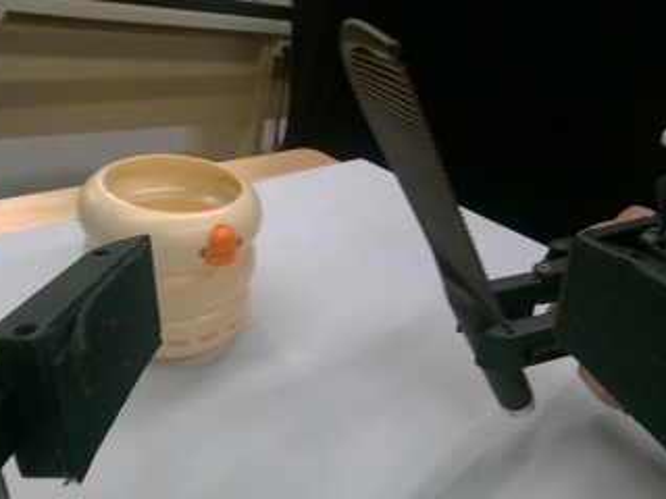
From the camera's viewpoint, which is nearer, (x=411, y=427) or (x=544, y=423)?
(x=411, y=427)

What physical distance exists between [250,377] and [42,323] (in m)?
0.224

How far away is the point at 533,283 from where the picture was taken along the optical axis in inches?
8.73

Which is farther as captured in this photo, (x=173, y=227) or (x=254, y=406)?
(x=254, y=406)

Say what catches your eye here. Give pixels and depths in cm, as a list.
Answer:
- cup [171,250]: 22.4 cm
- comb [411,175]: 15.8 cm

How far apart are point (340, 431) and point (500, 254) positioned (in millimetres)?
293

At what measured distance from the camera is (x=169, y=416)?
0.784 ft

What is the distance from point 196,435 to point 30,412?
190mm

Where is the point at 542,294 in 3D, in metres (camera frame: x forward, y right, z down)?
(0.225, 0.102, 0.022)

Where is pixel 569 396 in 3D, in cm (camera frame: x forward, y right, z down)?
(31.9, 16.3, 10.1)

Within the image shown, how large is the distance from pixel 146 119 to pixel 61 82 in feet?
0.986

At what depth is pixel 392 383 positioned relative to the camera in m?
0.294

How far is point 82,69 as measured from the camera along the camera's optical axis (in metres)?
1.335

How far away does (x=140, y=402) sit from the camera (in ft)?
0.795

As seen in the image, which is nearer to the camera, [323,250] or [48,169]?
[323,250]

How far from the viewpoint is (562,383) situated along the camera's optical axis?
0.329 meters

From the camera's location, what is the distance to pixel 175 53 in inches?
59.48

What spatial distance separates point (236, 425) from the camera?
244 mm
